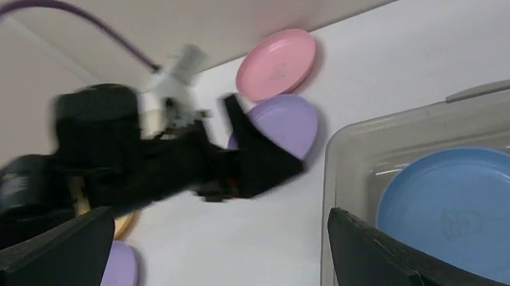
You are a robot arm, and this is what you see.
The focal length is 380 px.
> Tell me the along-axis distance from the gripper's tips to the blue plate at column 459, row 204. Use millimetres.
Roughly 193 millimetres
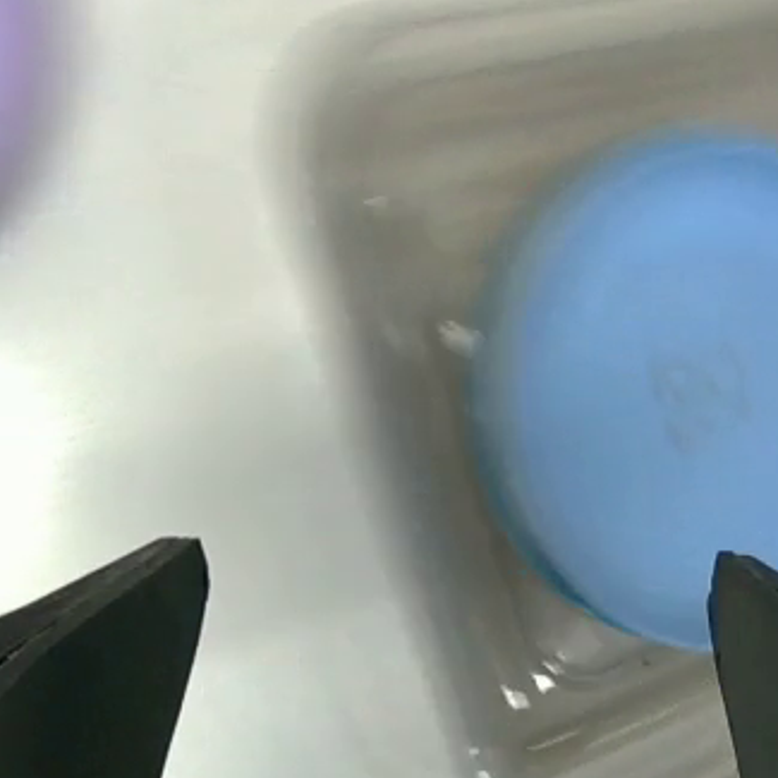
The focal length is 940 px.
> Tell me the along-axis distance from the gripper's tips to the blue plate at column 704, row 384. Use millimetres.
Roughly 185 millimetres
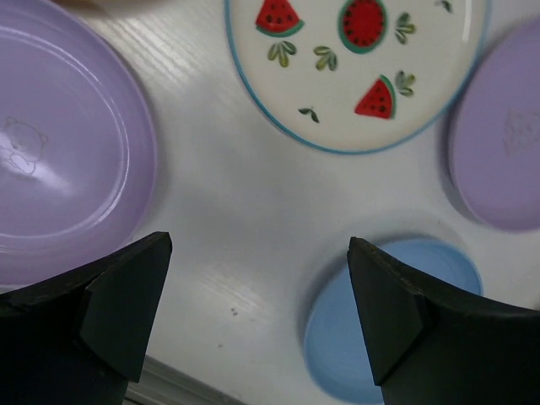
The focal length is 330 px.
> Tell me the along-axis distance from the gripper's tips to the blue plate at column 334, row 346. Use millimetres.
Roughly 25 millimetres
